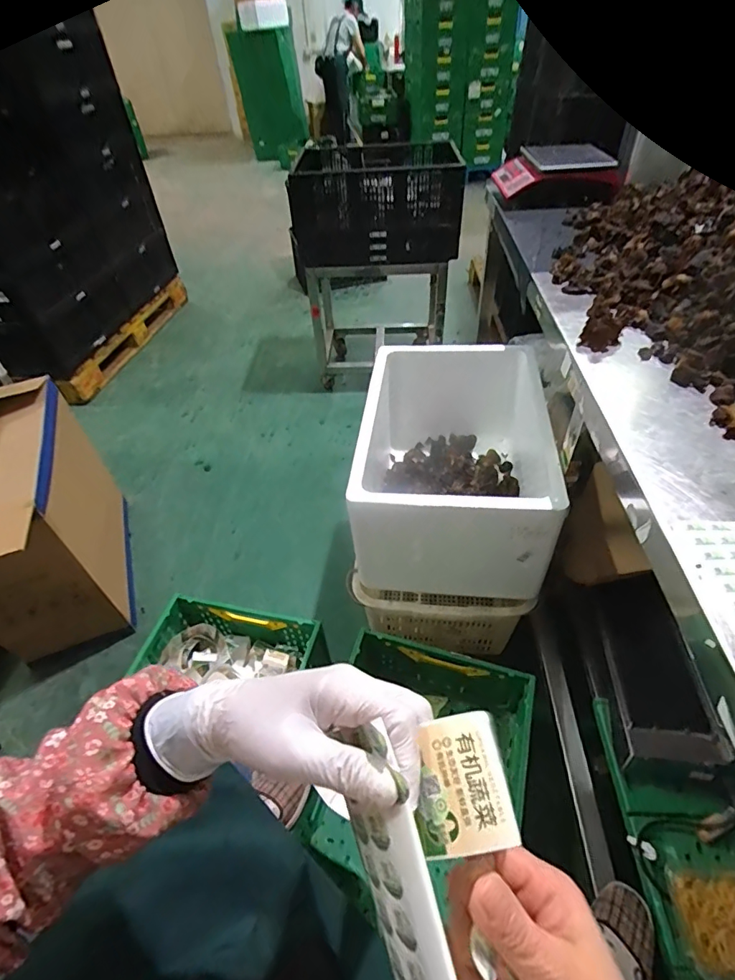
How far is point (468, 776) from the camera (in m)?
0.232
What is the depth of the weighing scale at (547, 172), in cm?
141.1
